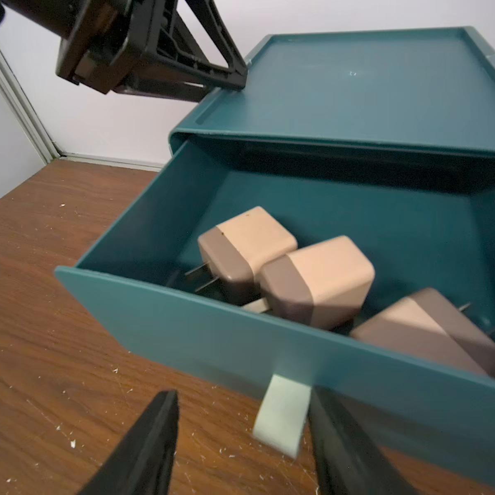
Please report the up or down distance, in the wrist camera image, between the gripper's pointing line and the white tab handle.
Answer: down by 0.004 m
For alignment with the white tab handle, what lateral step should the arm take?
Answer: right by 0.018 m
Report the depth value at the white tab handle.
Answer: 0.097 m
